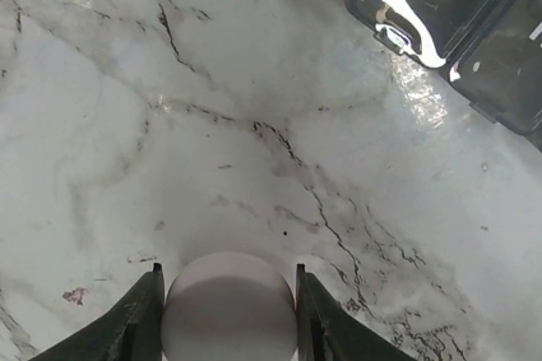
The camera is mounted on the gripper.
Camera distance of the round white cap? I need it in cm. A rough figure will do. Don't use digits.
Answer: Fourteen centimetres.
